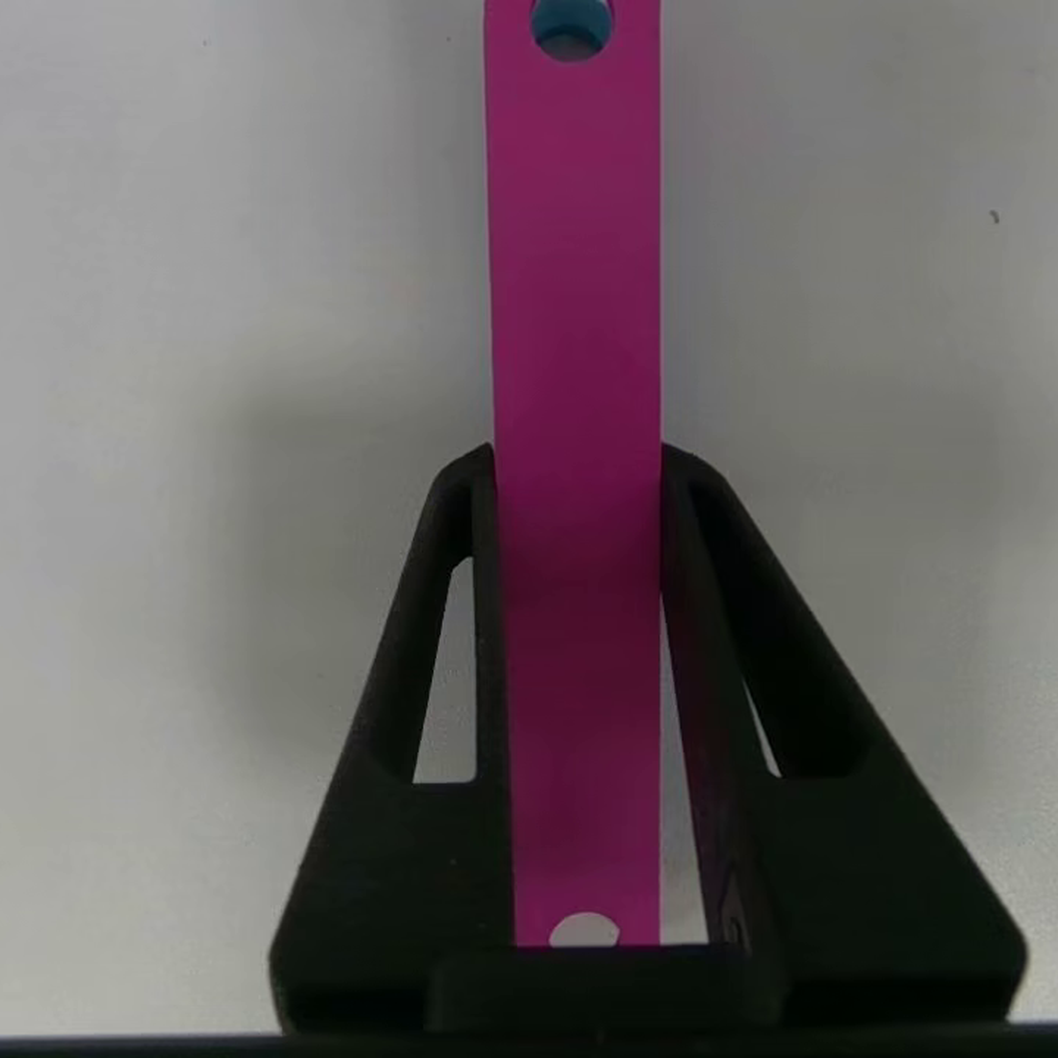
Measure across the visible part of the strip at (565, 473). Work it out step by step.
Physical size ≈ 1.9 cm
Edge pixels: (498, 473), (661, 473)
Size in pixels = 661 - 498 = 163 px
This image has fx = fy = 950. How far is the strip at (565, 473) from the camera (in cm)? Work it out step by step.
Depth = focal length × physical size / size in pixels = 950 × 1.9 / 163 = 11.1 cm
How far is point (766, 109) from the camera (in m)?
0.12
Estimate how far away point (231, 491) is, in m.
0.13
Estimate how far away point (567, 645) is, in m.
0.11
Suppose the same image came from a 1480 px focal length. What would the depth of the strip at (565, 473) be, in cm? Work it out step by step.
Depth = focal length × physical size / size in pixels = 1480 × 1.9 / 163 = 17.3 cm
